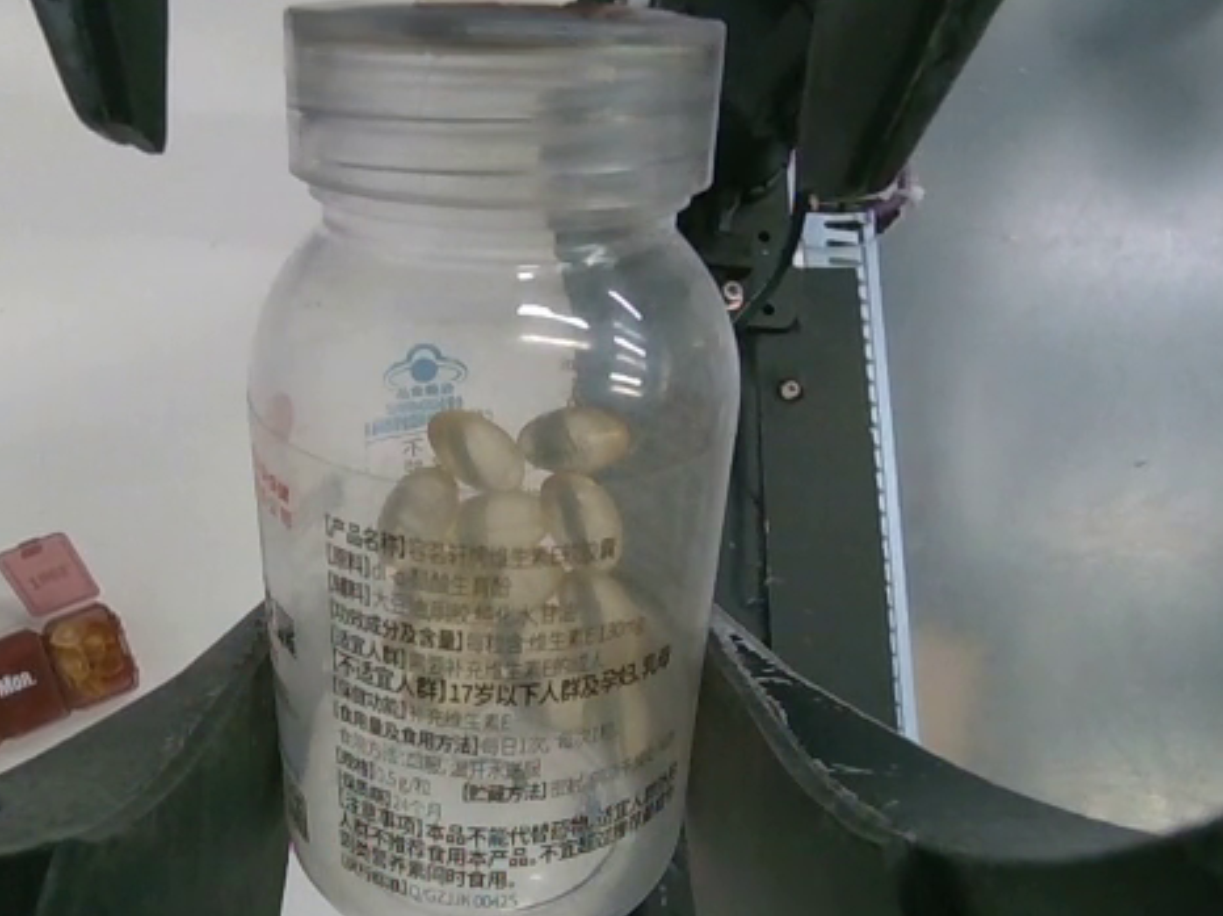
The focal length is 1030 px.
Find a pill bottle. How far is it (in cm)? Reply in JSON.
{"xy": [494, 368], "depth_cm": 9.2}
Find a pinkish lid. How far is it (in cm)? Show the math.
Position in the image: (45, 570)
Edges: (15, 591), (79, 559)
Apparent size = √((79 - 15)² + (591 - 559)²) = 72 px
Actual size ≈ 2.7 cm
Distance = focal length · actual size / apparent size = 1030 · 2.7 / 72 = 38.6 cm
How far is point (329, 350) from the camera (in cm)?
9.6
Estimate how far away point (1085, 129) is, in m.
0.57
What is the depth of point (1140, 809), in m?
0.47
